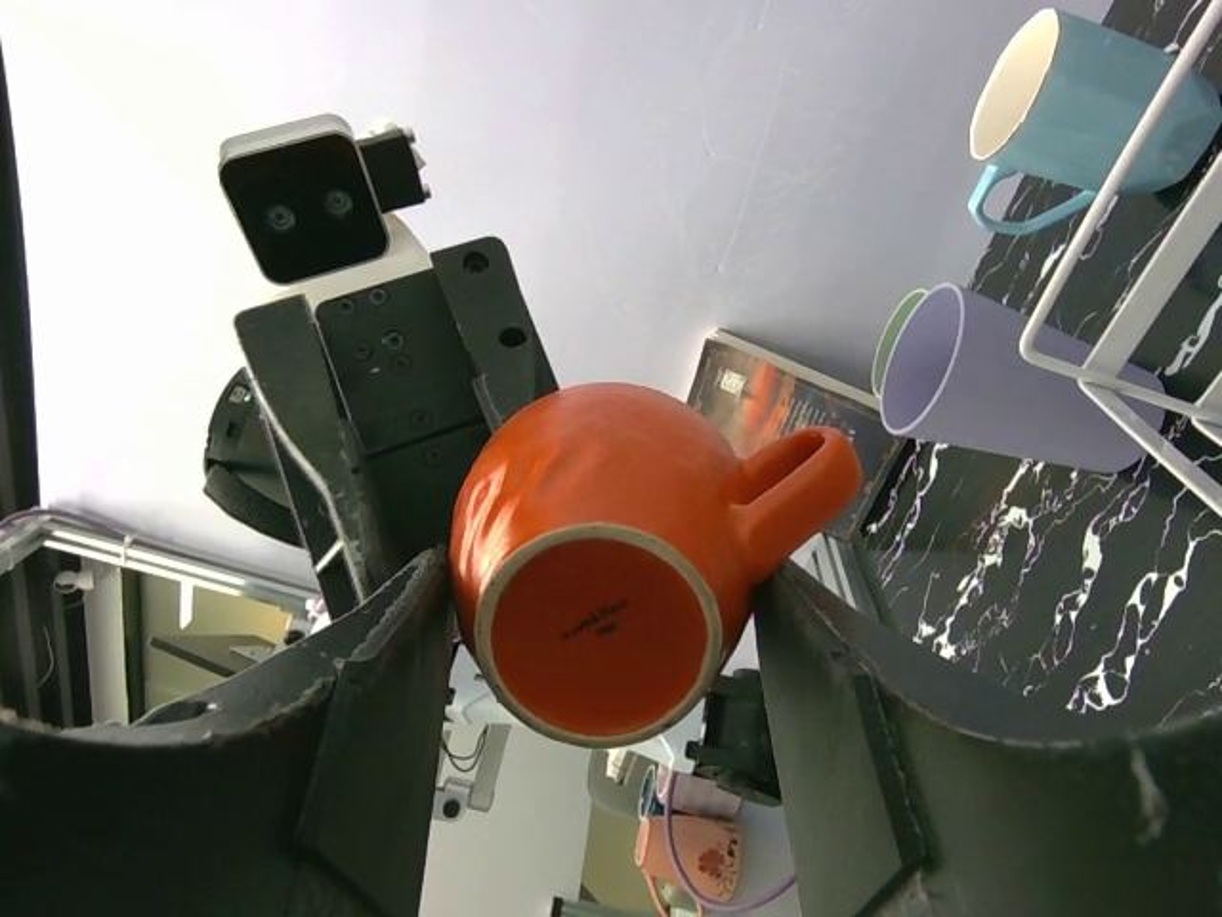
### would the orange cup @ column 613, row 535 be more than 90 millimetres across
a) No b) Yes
a

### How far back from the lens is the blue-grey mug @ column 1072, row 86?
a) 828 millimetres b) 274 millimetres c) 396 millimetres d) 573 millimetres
c

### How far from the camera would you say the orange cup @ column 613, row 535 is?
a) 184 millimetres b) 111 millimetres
b

